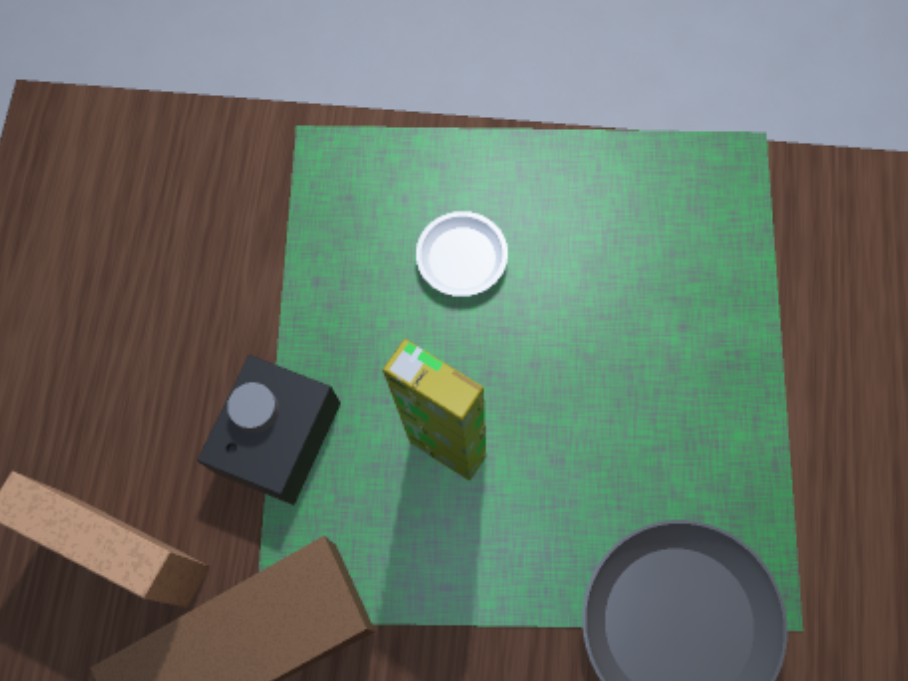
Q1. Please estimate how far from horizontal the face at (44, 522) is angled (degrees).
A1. 0

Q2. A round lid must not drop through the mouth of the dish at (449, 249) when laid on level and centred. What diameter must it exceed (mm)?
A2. 59

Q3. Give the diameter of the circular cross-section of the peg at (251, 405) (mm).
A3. 30

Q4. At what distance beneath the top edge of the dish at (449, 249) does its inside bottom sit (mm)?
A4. 9

